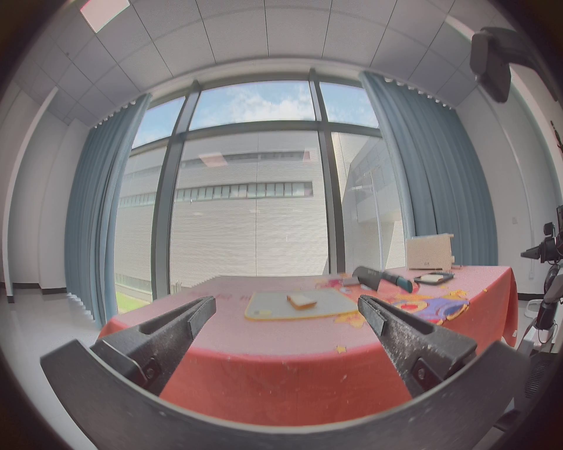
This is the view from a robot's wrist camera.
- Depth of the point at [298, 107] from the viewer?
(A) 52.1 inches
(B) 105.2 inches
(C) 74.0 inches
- (A) 52.1 inches
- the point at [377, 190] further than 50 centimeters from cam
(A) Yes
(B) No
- (A) Yes
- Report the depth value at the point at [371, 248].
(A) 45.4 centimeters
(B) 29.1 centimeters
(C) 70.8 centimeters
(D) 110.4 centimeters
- (D) 110.4 centimeters
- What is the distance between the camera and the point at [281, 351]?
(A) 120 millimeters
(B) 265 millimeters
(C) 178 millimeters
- (C) 178 millimeters
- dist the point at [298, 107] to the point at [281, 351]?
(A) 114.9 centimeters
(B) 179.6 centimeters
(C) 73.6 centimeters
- (B) 179.6 centimeters
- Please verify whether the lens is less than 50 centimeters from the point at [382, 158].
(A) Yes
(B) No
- (B) No
